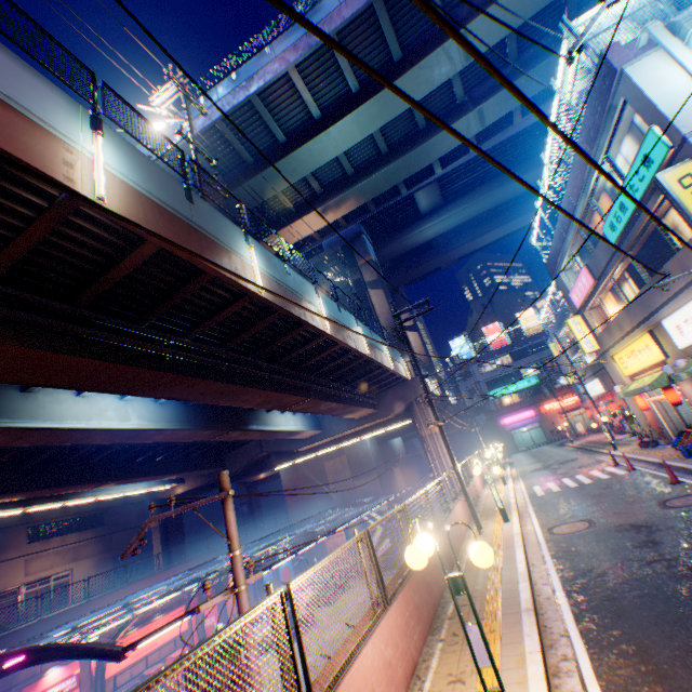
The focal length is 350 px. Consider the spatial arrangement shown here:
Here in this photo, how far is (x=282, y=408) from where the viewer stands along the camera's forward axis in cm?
1955

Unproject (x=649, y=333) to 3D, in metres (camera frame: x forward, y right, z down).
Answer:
(15.61, 13.68, -0.56)

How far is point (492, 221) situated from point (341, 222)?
773 inches

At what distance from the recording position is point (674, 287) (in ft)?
40.3

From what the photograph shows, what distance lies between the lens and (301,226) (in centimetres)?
2867

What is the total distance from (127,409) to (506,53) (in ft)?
97.5

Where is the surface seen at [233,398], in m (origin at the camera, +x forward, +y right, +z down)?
(15.38, -5.02, 2.33)

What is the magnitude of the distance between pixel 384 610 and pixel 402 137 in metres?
28.3

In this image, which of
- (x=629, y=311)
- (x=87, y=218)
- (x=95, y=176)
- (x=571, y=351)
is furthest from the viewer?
(x=571, y=351)

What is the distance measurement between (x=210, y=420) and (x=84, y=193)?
14.9 meters

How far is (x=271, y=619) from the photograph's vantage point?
3.71m

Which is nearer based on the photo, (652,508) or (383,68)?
(652,508)

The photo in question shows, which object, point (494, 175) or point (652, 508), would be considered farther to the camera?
point (494, 175)

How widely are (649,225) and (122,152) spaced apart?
17.1 metres

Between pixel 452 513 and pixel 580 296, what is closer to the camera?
pixel 452 513

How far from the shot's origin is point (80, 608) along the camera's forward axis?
20.5m

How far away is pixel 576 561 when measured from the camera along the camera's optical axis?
27.4ft

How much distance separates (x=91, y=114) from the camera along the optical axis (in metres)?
7.51

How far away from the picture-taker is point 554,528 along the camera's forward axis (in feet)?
37.4

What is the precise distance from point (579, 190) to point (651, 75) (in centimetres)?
604

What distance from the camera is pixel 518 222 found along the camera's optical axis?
40.0 metres

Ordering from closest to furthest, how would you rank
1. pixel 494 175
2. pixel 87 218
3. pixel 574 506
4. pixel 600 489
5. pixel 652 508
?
pixel 87 218 → pixel 652 508 → pixel 574 506 → pixel 600 489 → pixel 494 175

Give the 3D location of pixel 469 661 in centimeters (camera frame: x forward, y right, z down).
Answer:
(548, 196, 499)
